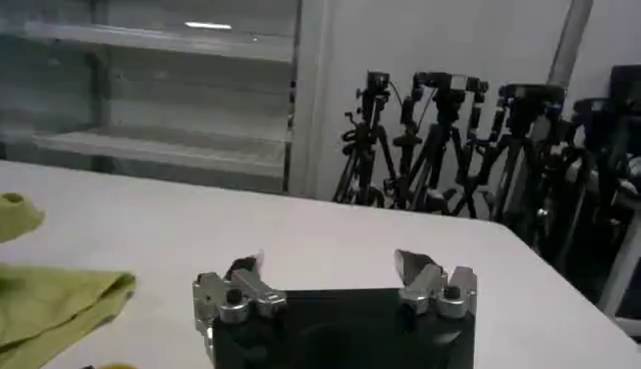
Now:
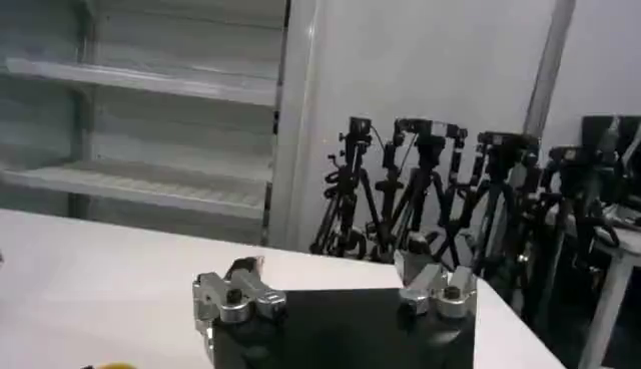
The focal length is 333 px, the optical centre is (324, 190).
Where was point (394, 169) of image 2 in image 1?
[412, 125]
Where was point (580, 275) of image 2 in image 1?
[600, 230]
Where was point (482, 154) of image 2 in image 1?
[503, 109]
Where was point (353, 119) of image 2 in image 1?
[370, 74]
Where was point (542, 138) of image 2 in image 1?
[568, 89]
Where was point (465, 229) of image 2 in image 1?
[482, 186]
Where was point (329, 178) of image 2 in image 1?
[346, 137]
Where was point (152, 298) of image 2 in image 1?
[191, 242]
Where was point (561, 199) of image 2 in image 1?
[584, 153]
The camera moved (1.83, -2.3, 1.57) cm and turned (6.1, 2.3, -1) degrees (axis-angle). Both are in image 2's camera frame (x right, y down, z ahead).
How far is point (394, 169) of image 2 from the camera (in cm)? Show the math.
Match in image 1: (412, 125)
Lens distortion: small
Without the rotation = (412, 125) rotated by (-6.1, -2.3, 1) degrees = (397, 163)
Disparity in y = 163 − 169 = -6 px, too small to triangulate
Estimated depth ≈ 115.1 cm
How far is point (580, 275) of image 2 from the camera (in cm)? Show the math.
Match in image 1: (600, 230)
Lens distortion: small
Without the rotation = (600, 230) rotated by (-6.1, -2.3, 1) degrees = (582, 269)
Disparity in y = 269 − 275 = -6 px, too small to triangulate
Estimated depth ≈ 111.6 cm
